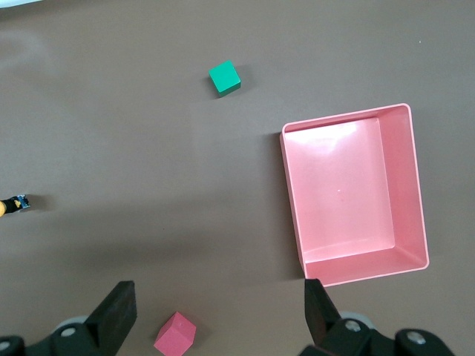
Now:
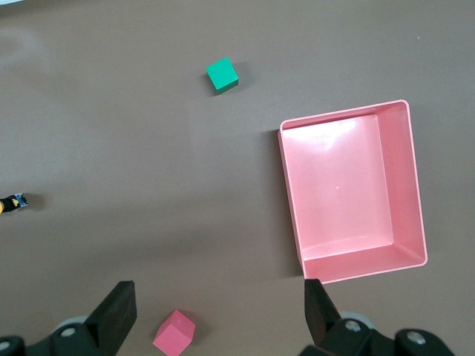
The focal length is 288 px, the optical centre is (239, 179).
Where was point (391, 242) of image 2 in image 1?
[393, 246]
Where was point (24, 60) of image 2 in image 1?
[28, 62]
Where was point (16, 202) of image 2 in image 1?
[18, 203]
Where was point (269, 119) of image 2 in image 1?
[271, 121]
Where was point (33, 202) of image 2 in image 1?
[35, 204]
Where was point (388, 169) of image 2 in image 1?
[390, 172]
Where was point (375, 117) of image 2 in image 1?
[377, 120]
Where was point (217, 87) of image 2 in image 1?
[220, 90]
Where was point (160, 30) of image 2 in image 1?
[163, 33]
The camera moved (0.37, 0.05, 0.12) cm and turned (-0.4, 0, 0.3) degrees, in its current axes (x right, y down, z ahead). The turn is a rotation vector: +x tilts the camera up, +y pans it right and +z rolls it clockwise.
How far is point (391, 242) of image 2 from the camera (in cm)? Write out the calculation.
Match in image 1: (393, 246)
Lens distortion: small
With the camera's turn undone = (393, 246) rotated by (0.4, 0, -0.3) degrees = (393, 243)
Parallax in x = 393 - 391 = 2 px, too small to triangulate
Depth by eye ≈ 64.4 cm
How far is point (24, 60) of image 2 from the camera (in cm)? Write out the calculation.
Match in image 1: (28, 62)
Lens distortion: small
With the camera's turn undone = (28, 62) rotated by (0.4, 0, -0.3) degrees = (27, 61)
Parallax in x = 27 - 24 = 3 px, too small to triangulate
Depth by eye ≈ 60.1 cm
